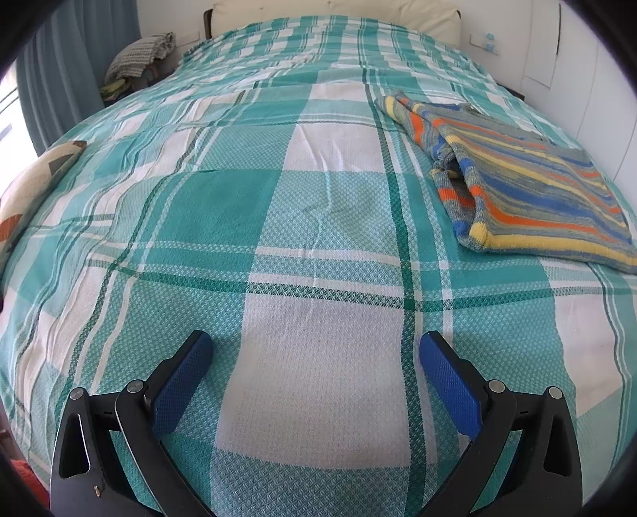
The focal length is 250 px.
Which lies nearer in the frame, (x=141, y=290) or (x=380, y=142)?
(x=141, y=290)

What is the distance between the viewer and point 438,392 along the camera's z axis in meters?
0.072

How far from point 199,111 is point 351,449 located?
0.365m

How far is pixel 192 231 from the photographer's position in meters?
0.130

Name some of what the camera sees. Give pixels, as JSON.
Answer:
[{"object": "patterned pillow", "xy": [28, 191]}]

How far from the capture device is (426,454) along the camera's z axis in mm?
62

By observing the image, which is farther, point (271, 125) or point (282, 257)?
point (271, 125)

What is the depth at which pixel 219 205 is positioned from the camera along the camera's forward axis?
142 millimetres

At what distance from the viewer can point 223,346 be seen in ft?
0.301

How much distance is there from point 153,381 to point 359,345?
0.252 ft

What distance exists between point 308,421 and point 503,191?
0.186m

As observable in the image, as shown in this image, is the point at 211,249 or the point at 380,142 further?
the point at 380,142

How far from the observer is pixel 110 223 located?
14.0 centimetres

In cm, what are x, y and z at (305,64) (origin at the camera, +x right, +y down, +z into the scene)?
(-2.7, -53.9, 50.0)

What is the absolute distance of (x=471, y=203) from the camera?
131mm

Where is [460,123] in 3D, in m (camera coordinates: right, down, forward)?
(0.171, -0.167, 0.218)

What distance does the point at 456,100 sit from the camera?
277 millimetres

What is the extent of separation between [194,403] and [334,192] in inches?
5.27
